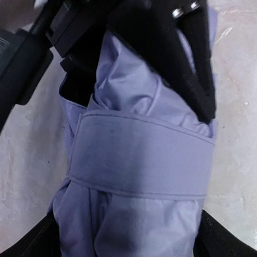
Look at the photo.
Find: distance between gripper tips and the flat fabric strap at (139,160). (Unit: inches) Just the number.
1.9
